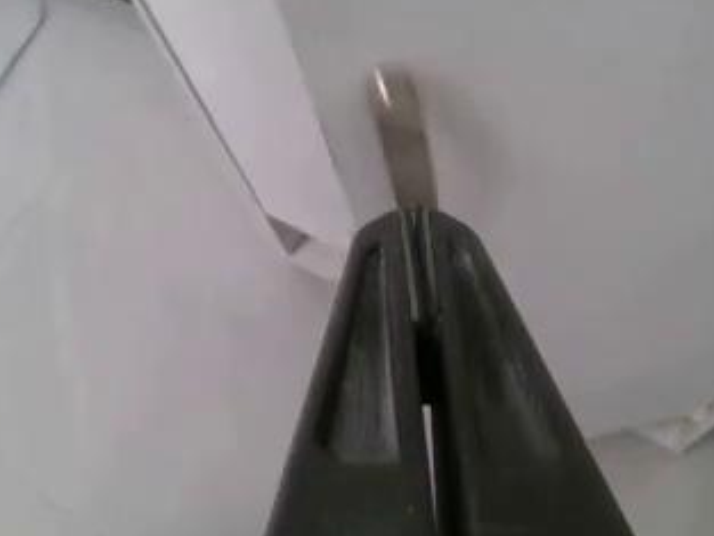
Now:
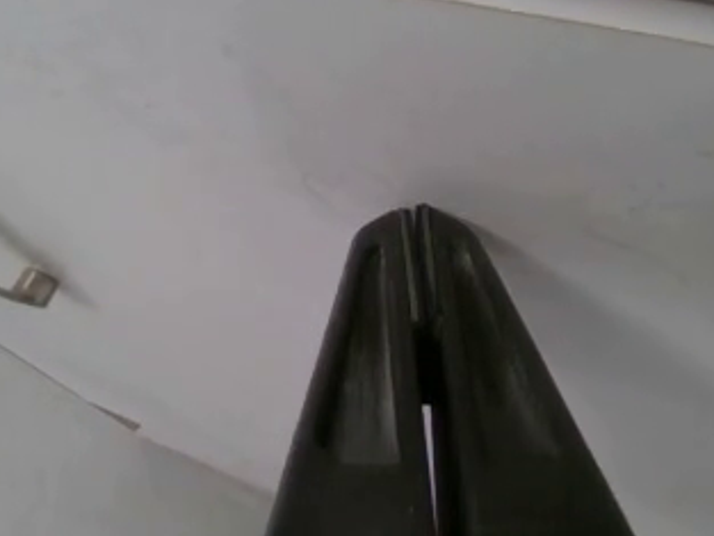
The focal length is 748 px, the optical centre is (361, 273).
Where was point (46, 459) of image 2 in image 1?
[210, 276]
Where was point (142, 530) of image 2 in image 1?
[293, 341]
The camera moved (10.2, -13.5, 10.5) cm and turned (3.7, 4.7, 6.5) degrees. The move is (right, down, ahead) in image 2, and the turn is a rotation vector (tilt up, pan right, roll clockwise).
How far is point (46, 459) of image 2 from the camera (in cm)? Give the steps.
Match in image 1: (210, 276)
Lens distortion: small
Corrected for the turn = (210, 276) rotated by (-3.7, -4.7, -6.5) degrees = (149, 346)
Shift in y = 346 − 459 = -113 px
Pixels from centre = 346 − 273 = 73 px
Depth = (focal length × move down − pixels from centre × move ahead) ÷ shift = (748 × (-13.5) − 73 × 10.5) ÷ (-113) = (-10098 − 766.5) ÷ (-113) = -10864.5 ÷ (-113) = 96.1 cm
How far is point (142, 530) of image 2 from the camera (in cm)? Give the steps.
Match in image 1: (293, 341)
Lens distortion: small
Corrected for the turn = (293, 341) rotated by (-3.7, -4.7, -6.5) degrees = (241, 402)
Shift in y = 402 − 530 = -128 px
Pixels from centre = 402 − 273 = 129 px
Depth = (focal length × move down − pixels from centre × move ahead) ÷ shift = (748 × (-13.5) − 129 × 10.5) ÷ (-128) = (-10098 − 1354.5) ÷ (-128) = -11452.5 ÷ (-128) = 89.5 cm
